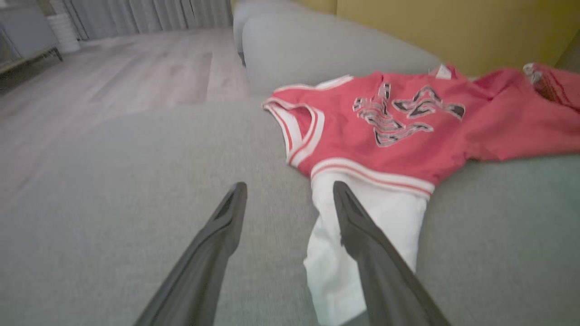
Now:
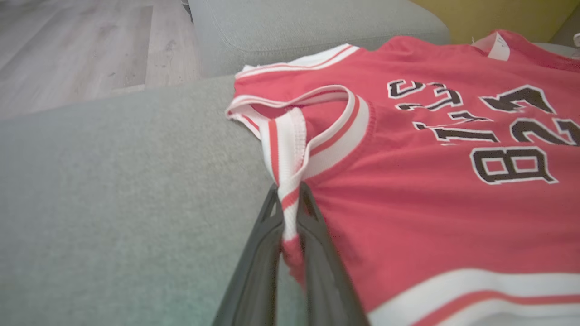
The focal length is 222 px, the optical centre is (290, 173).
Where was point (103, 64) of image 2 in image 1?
[173, 94]
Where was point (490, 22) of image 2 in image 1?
[484, 63]
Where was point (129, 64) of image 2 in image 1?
[192, 95]
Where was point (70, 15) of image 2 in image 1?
[149, 57]
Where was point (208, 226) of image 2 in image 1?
[265, 150]
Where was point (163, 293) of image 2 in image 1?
[245, 169]
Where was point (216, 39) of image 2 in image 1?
[266, 75]
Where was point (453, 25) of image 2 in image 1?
[454, 66]
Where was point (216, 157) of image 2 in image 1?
[269, 127]
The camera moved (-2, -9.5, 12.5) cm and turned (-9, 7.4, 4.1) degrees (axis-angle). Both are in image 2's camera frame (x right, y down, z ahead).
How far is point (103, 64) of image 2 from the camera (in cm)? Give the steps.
Match in image 1: (173, 94)
Lens distortion: too large to triangulate
Depth by eye ≈ 100.3 cm
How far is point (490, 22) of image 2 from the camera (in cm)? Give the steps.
Match in image 1: (484, 63)
Lens distortion: too large to triangulate
Depth by eye ≈ 48.4 cm
